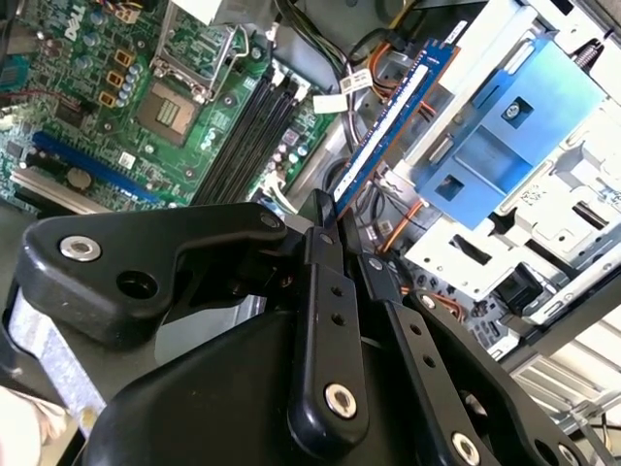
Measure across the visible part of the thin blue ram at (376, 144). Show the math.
Real size ≈ 6.8 cm
Edges: (336, 207), (443, 43)
Apparent size = √((443 − 336)² + (207 − 43)²) = 196 px
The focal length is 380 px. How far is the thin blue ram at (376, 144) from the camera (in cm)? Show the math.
Distance from the camera = focal length × real size ÷ apparent size = 380 × 6.8 ÷ 196 = 13.2 cm
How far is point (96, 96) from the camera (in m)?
0.312
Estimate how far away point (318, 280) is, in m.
0.094
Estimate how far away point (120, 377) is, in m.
0.064
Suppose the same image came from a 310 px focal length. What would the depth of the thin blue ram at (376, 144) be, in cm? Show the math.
Distance from the camera = focal length × real size ÷ apparent size = 310 × 6.8 ÷ 196 = 10.8 cm
